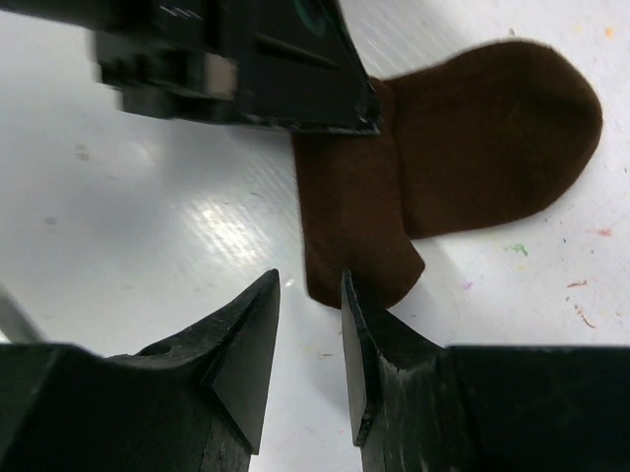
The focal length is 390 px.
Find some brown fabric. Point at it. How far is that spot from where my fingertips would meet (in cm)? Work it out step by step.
Where the fingertips would meet: at (309, 282), depth ≈ 14.9 cm
Brown fabric: at (490, 132), depth ≈ 17.3 cm
Forward = object depth - fingertip depth = 17.3 - 14.9 = 2.4 cm
Right of the fingertips ≈ 8.0 cm
Down from the fingertips ≈ -6.4 cm
Total distance = sqrt(forward^2 + right^2 + down^2) = sqrt(2.4^2 + 8.0^2 + (-6.4)^2) = 10.5 cm
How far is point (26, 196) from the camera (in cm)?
20.6
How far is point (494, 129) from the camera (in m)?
0.17
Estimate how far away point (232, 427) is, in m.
0.09
